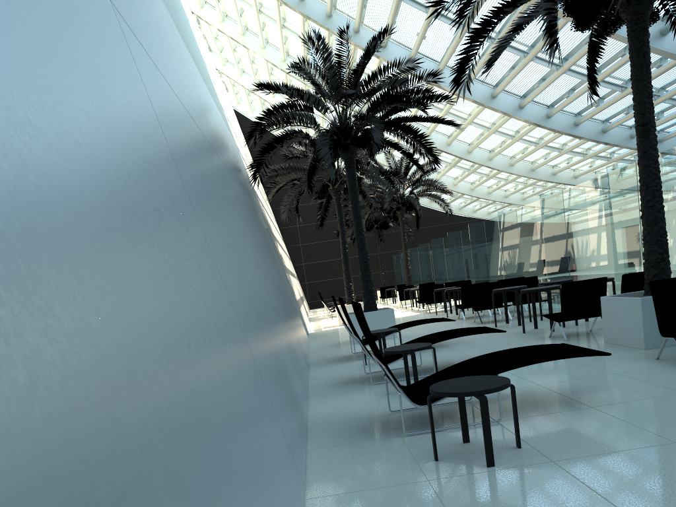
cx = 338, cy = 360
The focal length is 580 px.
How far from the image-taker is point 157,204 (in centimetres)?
260

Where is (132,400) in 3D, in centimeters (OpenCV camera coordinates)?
(-51, 10, 143)

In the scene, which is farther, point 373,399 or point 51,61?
point 373,399

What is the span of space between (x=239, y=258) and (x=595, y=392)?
3.53 m

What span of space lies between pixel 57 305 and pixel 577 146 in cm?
2266

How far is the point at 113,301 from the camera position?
1558 mm

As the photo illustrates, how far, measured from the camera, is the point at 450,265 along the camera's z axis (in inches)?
911

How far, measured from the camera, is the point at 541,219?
13.8 meters

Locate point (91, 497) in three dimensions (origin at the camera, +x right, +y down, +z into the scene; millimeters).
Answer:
(-452, 251, 1054)

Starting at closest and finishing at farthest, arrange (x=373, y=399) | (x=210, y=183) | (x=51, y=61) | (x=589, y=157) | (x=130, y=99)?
(x=51, y=61)
(x=130, y=99)
(x=210, y=183)
(x=373, y=399)
(x=589, y=157)

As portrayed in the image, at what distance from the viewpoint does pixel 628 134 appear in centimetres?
1875

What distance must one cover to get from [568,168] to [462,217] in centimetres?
1408

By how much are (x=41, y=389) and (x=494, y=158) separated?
2613 cm

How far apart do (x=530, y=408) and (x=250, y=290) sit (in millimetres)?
2721

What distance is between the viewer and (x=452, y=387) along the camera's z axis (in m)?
3.99

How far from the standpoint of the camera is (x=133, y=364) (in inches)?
60.3

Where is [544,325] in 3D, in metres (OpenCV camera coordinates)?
(4.00, -0.69, 11.13)

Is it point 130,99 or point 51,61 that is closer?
point 51,61

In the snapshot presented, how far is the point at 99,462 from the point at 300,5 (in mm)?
20071

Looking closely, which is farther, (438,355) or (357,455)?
(438,355)

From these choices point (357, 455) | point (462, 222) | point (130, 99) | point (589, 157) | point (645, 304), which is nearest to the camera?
point (130, 99)

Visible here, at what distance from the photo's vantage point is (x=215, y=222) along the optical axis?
14.9 feet

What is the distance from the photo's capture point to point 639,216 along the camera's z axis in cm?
976
